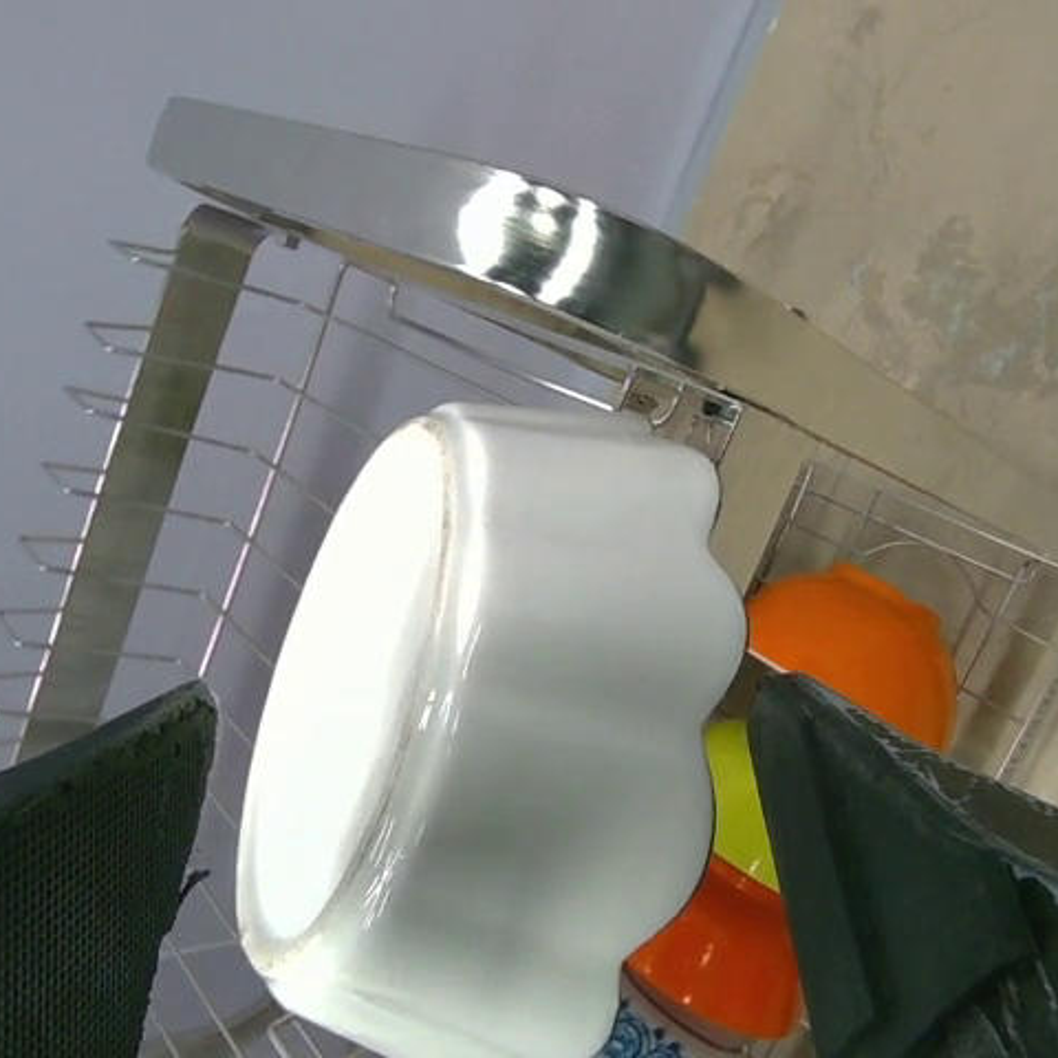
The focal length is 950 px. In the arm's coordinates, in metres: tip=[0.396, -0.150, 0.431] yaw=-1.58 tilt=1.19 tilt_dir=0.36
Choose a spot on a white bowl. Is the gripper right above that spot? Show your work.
White bowl: pixel (477, 810)
Where the gripper would land: (498, 698)
Error right in the picture ≈ -0.001 m
Error up in the picture ≈ -0.017 m
Picture right, in the arm's axes = (cos(yaw), sin(yaw)) = (cos(-1.58), sin(-1.58)) = (-0.009, -1.000)
Picture up, in the arm's axes = (-sin(yaw), cos(yaw)) = (1.000, -0.009)
Move = error right * picture right + error up * picture up = -0.001 * (-0.009, -1.000) + (-0.017) * (1.000, -0.009) = (-0.017, 0.001) m
New position = tip + move = (0.396, -0.150) + (-0.017, 0.001) = (0.379, -0.149) m
Length of the move = sqrt((-0.017)^2 + 0.001^2) = 0.017 m
Lined up (within 0.02 m)? 0.017 < 0.02, so yes
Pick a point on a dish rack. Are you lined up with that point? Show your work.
Dish rack: pixel (276, 358)
Where the gripper would land: (498, 698)
Error right in the picture ≈ -0.353 m
Error up in the picture ≈ 0.211 m
Picture right, in the arm's axes = (cos(yaw), sin(yaw)) = (cos(-1.58), sin(-1.58)) = (-0.009, -1.000)
Picture up, in the arm's axes = (-sin(yaw), cos(yaw)) = (1.000, -0.009)
Move = error right * picture right + error up * picture up = -0.353 * (-0.009, -1.000) + 0.211 * (1.000, -0.009) = (0.214, 0.351) m
New position = tip + move = (0.396, -0.150) + (0.214, 0.351) = (0.610, 0.201) m
Length of the move = sqrt(0.214^2 + 0.351^2) = 0.411 m
Lined up (within 0.02 m)? 0.411 >= 0.02, so no
